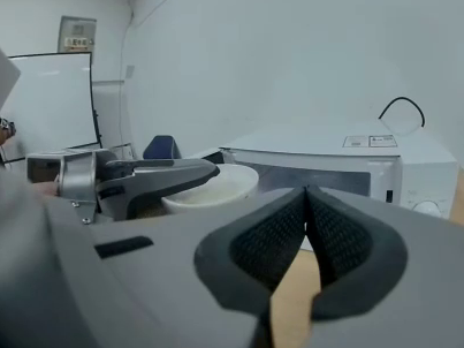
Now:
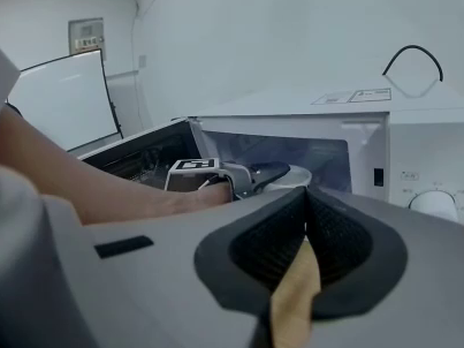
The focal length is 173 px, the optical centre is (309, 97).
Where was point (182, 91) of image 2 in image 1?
[171, 109]
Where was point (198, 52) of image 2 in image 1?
[195, 73]
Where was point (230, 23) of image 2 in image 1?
[233, 51]
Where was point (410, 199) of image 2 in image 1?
[412, 207]
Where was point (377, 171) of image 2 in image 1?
[388, 192]
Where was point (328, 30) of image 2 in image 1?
[327, 71]
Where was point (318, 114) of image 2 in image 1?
[352, 155]
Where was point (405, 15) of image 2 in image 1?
[394, 64]
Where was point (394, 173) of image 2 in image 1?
[403, 194]
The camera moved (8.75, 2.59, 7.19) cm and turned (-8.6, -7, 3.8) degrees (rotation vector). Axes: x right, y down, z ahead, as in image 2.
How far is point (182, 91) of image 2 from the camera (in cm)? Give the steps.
Same point in image 1: (171, 109)
Lens distortion: too large to triangulate
Depth by eye ≈ 125.9 cm
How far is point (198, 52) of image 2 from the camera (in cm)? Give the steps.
Same point in image 1: (195, 73)
Lens distortion: too large to triangulate
Depth by eye ≈ 105.3 cm
